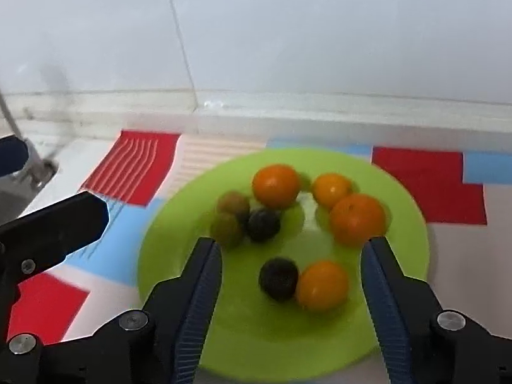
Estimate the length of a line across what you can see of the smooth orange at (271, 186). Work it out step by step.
True size ~ 3.9 cm
Edges: (251, 186), (300, 186)
Size in pixels = 300 - 251 = 49 px
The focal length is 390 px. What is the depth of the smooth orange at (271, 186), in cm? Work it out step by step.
Distance = focal length * true size / size in pixels = 390 * 3.9 / 49 = 31.0 cm
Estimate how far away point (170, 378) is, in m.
0.065
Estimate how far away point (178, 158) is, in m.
0.392
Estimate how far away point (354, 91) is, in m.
0.352
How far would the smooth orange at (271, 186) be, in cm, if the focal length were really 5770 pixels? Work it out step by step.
Distance = focal length * true size / size in pixels = 5770 * 3.9 / 49 = 459.2 cm
